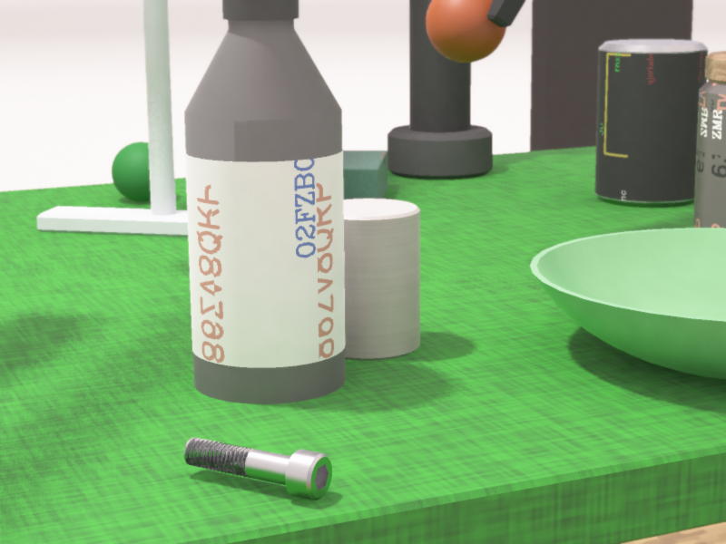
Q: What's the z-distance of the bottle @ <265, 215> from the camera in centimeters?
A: approx. 54.8 cm
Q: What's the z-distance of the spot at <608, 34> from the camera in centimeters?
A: approx. 275.5 cm
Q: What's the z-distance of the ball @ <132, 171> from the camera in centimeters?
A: approx. 99.5 cm
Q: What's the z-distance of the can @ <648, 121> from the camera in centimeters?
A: approx. 96.2 cm
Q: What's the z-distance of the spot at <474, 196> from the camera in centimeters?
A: approx. 103.0 cm
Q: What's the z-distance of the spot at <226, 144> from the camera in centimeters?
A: approx. 54.4 cm
